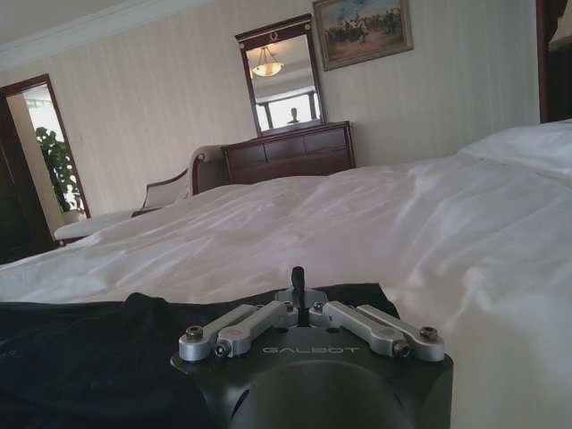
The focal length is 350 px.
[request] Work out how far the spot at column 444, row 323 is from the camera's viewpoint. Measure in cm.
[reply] Roughly 28 centimetres
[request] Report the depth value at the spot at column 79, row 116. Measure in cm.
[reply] Roughly 401 centimetres
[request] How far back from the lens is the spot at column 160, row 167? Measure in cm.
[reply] Roughly 392 centimetres
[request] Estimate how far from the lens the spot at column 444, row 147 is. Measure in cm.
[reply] Roughly 320 centimetres
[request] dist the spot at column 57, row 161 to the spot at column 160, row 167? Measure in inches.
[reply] Roughly 63 inches
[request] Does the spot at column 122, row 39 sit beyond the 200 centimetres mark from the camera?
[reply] Yes
